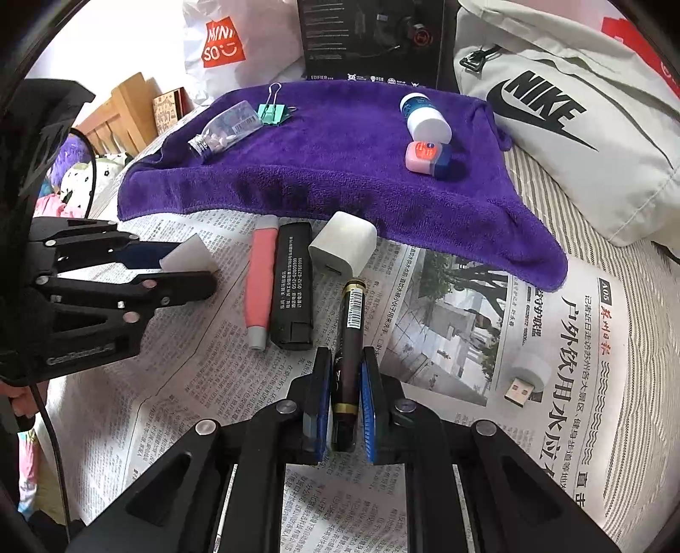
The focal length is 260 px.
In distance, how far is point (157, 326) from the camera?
0.453 ft

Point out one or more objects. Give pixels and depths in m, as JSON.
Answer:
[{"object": "white charger", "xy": [342, 247], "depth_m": 0.132}, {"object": "dark pen-like tube", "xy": [347, 362], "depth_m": 0.106}]

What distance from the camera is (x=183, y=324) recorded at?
0.455ft

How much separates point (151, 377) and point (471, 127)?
328 mm

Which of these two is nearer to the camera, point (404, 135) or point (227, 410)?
point (227, 410)

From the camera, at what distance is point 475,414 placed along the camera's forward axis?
0.106 m

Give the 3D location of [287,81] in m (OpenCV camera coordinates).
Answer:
(-0.096, -0.344, 0.322)

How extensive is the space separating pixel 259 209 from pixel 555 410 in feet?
0.750

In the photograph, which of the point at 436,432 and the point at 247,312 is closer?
the point at 436,432

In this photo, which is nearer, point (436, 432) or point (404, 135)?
point (436, 432)

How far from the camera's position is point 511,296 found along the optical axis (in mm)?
135

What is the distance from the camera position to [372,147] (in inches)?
8.17

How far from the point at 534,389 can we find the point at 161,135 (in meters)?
0.575

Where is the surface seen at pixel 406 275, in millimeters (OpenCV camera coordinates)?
(35, -8, 147)

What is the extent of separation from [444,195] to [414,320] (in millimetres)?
68

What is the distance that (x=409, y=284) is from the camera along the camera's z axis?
145 mm

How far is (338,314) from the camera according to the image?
0.455 feet

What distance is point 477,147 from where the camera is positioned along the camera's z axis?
0.583ft
